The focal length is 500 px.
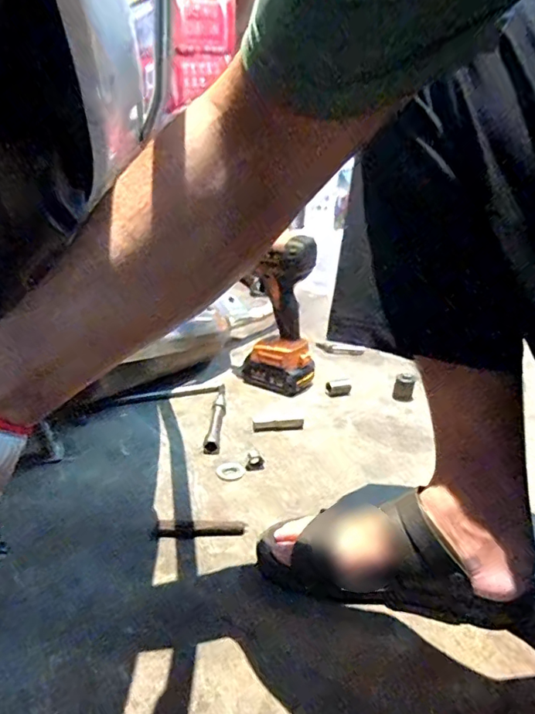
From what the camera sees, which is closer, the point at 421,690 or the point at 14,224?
the point at 421,690

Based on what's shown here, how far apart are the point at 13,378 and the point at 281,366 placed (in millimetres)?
583

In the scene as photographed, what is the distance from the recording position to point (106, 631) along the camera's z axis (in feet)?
1.33

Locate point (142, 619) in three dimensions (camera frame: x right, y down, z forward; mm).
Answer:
(-117, 246, 421)

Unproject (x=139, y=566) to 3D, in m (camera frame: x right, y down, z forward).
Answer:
(-0.136, 0.222, 0.485)

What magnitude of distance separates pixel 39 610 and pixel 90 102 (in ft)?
1.51

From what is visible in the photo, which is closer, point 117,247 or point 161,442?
point 117,247

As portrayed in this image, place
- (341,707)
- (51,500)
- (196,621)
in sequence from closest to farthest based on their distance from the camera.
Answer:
(341,707) → (196,621) → (51,500)

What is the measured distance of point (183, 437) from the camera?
73.3 cm

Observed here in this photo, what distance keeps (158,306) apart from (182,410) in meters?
0.49

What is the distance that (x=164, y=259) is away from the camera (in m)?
0.33

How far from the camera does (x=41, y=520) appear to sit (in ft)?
1.80

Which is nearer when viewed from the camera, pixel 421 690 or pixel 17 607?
pixel 421 690

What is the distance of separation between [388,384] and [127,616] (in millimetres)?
604

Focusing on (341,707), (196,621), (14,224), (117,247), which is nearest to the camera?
(117,247)

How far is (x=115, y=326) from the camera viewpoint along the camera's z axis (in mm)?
329

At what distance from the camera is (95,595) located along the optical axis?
446 mm

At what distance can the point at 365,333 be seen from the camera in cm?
45.7

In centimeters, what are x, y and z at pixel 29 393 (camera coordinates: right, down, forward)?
(-15.5, 2.6, 31.8)

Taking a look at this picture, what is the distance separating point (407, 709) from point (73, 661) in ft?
0.95

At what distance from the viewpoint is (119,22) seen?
456mm

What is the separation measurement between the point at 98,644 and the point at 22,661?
0.07 metres

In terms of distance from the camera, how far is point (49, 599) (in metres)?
0.44
